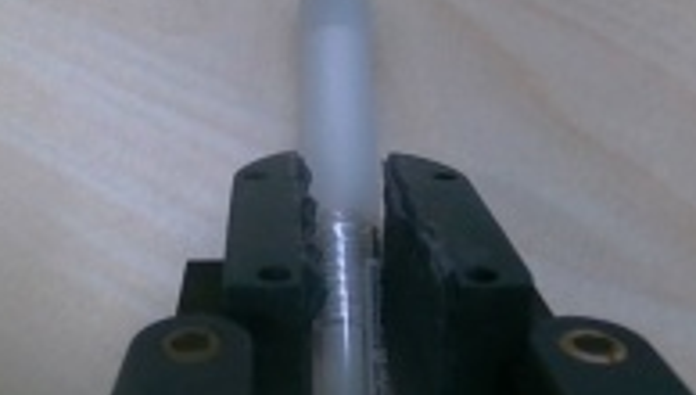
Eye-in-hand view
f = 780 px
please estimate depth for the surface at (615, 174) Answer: 0.124m
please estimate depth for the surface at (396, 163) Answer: 0.097m
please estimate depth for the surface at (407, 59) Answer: 0.129m
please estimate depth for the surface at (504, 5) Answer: 0.134m
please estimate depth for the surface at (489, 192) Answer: 0.121m
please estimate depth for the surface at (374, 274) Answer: 0.097m
